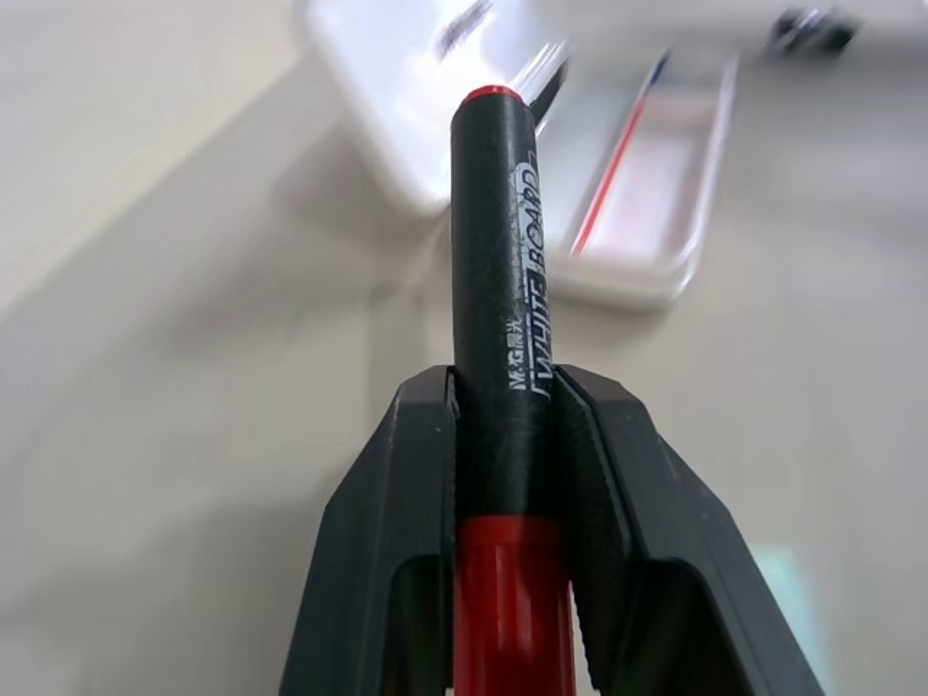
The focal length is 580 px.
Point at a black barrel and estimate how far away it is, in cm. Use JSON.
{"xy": [503, 366], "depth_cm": 9.1}
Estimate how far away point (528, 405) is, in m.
0.087
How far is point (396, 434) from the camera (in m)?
0.071
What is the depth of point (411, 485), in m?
0.064
